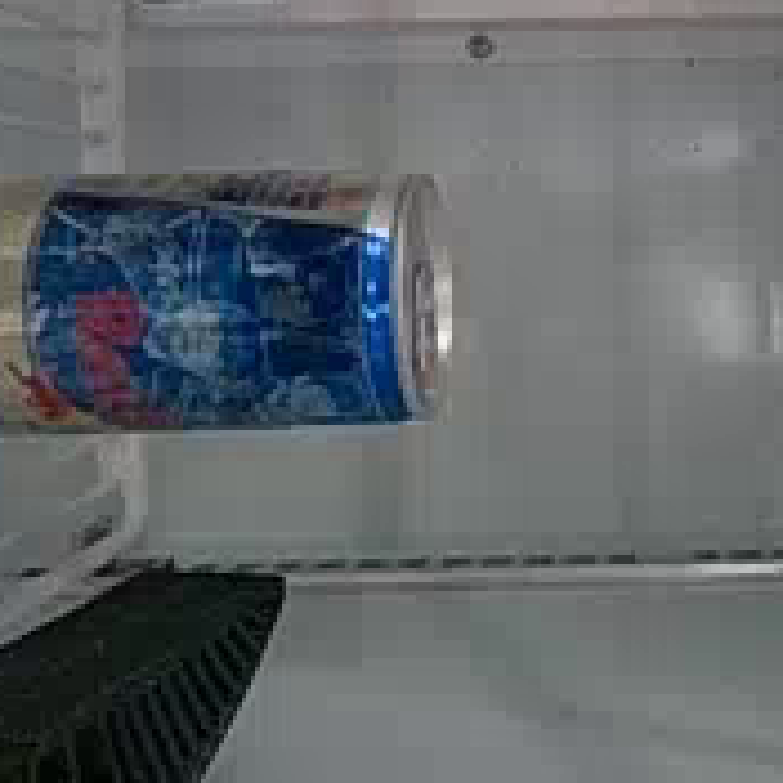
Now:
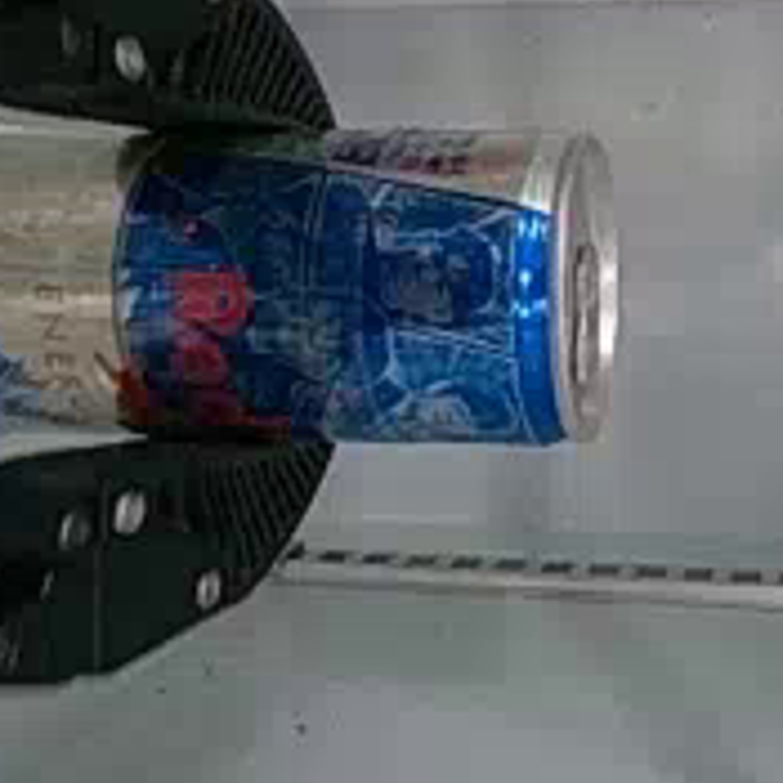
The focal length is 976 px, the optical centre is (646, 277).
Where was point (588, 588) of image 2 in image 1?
[442, 578]
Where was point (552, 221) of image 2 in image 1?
[392, 242]
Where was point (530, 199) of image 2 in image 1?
[373, 226]
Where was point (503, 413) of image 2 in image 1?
[357, 397]
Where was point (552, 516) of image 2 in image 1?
[409, 520]
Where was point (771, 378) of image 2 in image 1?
[601, 387]
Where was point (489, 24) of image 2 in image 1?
[344, 85]
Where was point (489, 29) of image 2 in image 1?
[344, 88]
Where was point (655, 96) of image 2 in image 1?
[493, 146]
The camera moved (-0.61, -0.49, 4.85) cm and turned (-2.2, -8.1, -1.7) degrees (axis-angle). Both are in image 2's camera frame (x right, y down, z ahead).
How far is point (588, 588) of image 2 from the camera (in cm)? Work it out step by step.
Same point in image 1: (442, 578)
Lens distortion: small
Without the rotation = (442, 578) rotated by (2.2, 8.1, 1.7) degrees = (576, 528)
Disparity in y = 528 - 588 = -60 px
Pixels from centre = 528 - 277 = 251 px
Depth = (focal length * move down - pixels from centre * move ahead) / disparity = (976 * (-0.49) - 251 * 4.85) / (-60) = (-478.24 - 1217.35) / (-60) = -1695.59 / (-60) = 28.3 cm
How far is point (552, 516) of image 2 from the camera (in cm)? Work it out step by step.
Same point in image 1: (409, 520)
Lens distortion: small
Without the rotation = (409, 520) rotated by (2.2, 8.1, 1.7) degrees = (546, 470)
Disparity in y = 470 - 516 = -46 px
Pixels from centre = 470 - 277 = 193 px
Depth = (focal length * move down - pixels from centre * move ahead) / disparity = (976 * (-0.49) - 193 * 4.85) / (-46) = (-478.24 - 936.05) / (-46) = -1414.29 / (-46) = 30.7 cm
